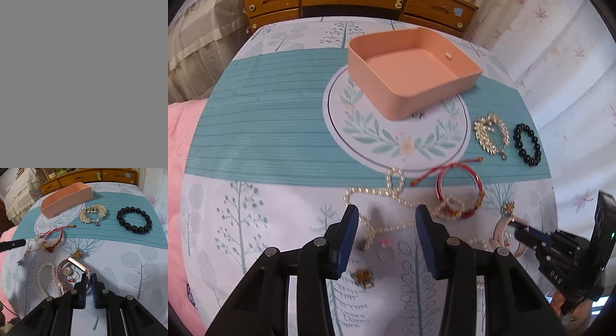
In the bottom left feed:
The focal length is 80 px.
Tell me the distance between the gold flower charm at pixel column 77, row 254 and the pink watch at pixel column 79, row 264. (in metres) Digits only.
0.021
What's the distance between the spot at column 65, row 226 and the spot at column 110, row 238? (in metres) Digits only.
0.114
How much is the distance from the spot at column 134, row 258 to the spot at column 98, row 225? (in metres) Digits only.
0.104
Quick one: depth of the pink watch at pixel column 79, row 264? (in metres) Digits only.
0.128
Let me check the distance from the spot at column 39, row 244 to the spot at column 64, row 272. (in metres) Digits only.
0.122
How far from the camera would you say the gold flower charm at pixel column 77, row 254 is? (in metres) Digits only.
0.141
